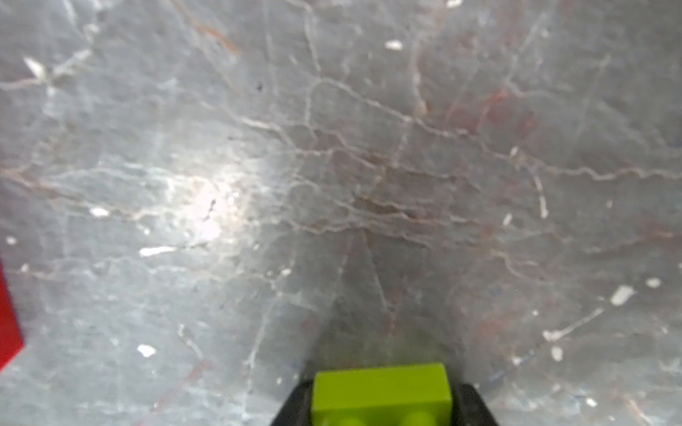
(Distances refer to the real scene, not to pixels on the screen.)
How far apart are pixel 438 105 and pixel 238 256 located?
0.163 ft

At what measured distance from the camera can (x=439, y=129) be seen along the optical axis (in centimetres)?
6.9

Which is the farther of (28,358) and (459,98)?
(28,358)

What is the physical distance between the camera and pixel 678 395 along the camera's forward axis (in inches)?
3.76

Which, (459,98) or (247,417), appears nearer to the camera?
(459,98)

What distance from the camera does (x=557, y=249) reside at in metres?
0.078

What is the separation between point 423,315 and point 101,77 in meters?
0.076

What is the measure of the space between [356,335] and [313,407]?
0.055ft

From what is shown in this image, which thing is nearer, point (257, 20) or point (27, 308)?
point (257, 20)

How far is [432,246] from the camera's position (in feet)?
0.262

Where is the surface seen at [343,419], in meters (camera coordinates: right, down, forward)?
(0.001, 0.043, 0.089)

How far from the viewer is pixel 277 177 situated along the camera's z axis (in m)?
0.075

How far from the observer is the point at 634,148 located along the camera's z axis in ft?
0.221

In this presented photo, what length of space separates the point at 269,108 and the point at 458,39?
3.5 centimetres

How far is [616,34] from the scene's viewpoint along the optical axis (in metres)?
0.059

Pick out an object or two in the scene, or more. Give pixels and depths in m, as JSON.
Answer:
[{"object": "lime brick", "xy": [380, 424], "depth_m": 0.089}]

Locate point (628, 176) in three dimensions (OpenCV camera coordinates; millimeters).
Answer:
(58, -7, 70)

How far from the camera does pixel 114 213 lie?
8.1 centimetres
